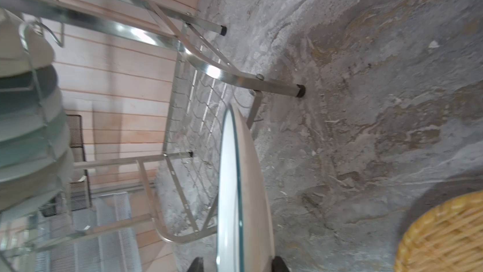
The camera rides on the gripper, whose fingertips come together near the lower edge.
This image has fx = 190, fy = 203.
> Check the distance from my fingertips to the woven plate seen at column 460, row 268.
Around 0.19 metres, I'd say.
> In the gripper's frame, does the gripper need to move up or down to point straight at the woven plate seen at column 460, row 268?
It's down.
